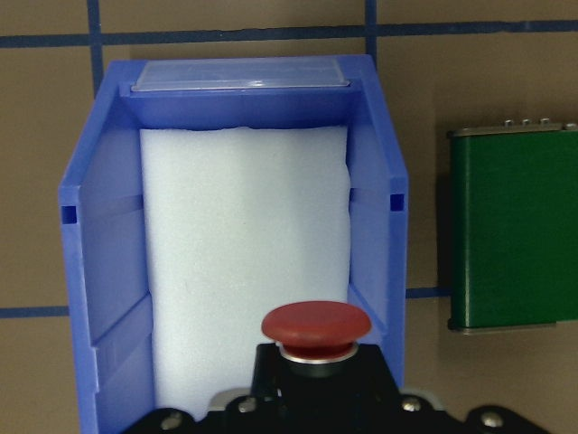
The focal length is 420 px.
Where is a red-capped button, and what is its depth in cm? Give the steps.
Pixel: (316, 330)
Edges: (262, 328), (367, 332)
Apparent size = sqrt((367 - 262)^2 + (332 - 328)^2) = 105 px
Actual size ≈ 3.5 cm
Distance from the camera = focal length * actual size / apparent size = 420 * 3.5 / 105 = 14.0 cm
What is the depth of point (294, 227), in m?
0.354
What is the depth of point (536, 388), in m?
0.417
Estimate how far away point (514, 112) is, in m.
0.385
